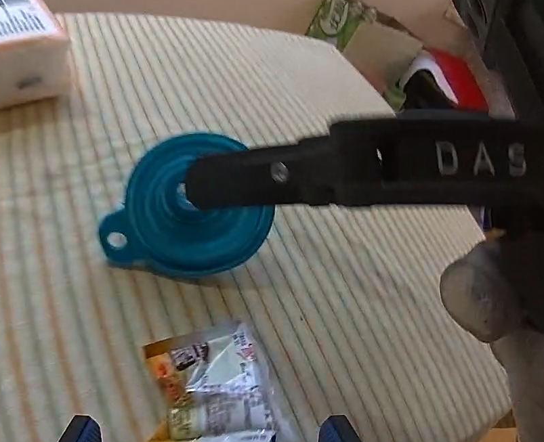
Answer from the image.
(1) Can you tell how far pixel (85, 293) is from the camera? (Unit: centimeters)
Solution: Roughly 15.7 centimetres
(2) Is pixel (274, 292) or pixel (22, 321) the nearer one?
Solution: Pixel (22, 321)
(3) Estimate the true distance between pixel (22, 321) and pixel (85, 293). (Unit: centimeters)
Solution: Roughly 2.9 centimetres
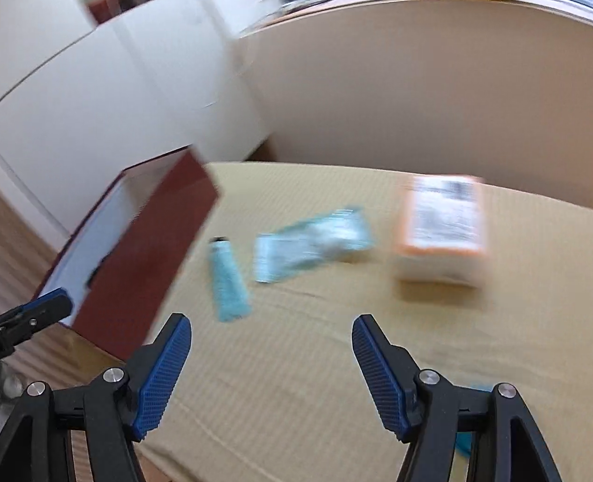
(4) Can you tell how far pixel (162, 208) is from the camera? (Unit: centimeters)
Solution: Roughly 33.8 centimetres
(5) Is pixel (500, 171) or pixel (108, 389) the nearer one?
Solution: Pixel (108, 389)
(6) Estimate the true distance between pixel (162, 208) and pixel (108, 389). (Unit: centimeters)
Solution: Roughly 31.4 centimetres
